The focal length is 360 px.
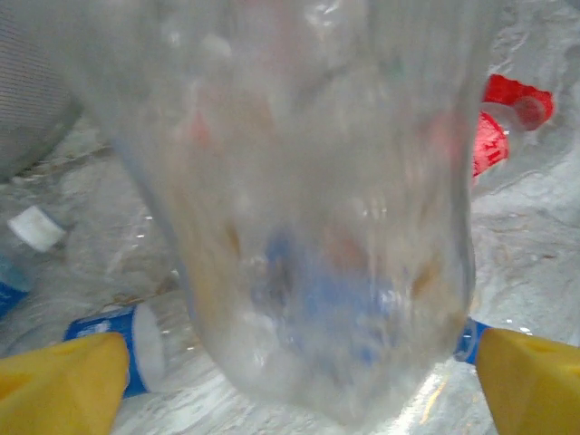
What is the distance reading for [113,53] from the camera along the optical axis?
32.0 cm

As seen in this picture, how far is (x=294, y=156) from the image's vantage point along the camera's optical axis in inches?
12.43

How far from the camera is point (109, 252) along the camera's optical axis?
0.935 ft

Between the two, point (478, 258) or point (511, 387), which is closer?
point (511, 387)

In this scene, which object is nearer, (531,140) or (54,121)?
(54,121)

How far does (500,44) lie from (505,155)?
0.194 metres

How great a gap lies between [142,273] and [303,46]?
25.6 centimetres

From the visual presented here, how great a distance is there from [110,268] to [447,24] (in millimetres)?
417

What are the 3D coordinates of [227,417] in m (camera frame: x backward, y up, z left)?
(-0.252, -0.142, 0.048)

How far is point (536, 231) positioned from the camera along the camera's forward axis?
321 mm

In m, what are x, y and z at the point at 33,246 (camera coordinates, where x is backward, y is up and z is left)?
(-0.246, -0.020, 0.182)

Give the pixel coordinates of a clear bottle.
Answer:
(317, 181)

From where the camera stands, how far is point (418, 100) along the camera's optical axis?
1.151 ft

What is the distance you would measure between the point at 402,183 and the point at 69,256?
28.6 centimetres

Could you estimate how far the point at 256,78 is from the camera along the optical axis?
33.0 centimetres

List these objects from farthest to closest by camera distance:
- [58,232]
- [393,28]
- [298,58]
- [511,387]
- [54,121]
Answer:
[393,28]
[298,58]
[54,121]
[58,232]
[511,387]

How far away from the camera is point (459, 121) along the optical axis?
0.345m

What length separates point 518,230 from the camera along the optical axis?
0.320 m
